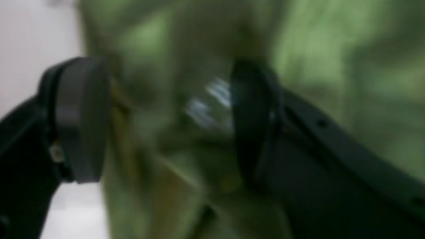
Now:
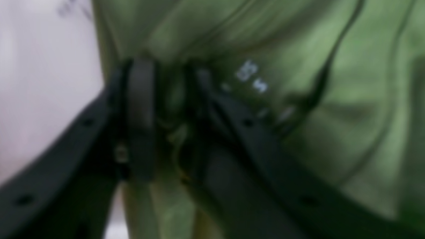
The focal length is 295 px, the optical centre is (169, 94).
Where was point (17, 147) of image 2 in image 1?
hidden
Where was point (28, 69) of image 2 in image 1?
[18, 54]
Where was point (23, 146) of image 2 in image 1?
hidden
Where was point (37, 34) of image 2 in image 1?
[26, 22]
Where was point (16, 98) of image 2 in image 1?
[6, 80]
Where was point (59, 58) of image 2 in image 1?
[46, 45]
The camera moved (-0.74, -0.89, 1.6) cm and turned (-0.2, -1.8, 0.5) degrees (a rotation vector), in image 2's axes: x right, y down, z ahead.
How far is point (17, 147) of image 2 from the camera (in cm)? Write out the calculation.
Same point in image 1: hidden, so can't triangulate
Depth: about 13.8 cm
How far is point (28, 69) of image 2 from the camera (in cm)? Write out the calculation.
Same point in image 1: (18, 54)
Lens distortion: small
Without the rotation = (18, 54) rotated by (0.2, 1.8, -0.5) degrees = (29, 55)
Disparity in y = 55 - 69 = -14 px
Pixels from centre = 55 - 94 = -39 px
Depth = (focal length * move down - pixels from centre * move ahead) / disparity = (295 * (-0.89) - (-39) * 1.6) / (-14) = (-262.55 - (-62.4)) / (-14) = -200.15 / (-14) = 14.3 cm
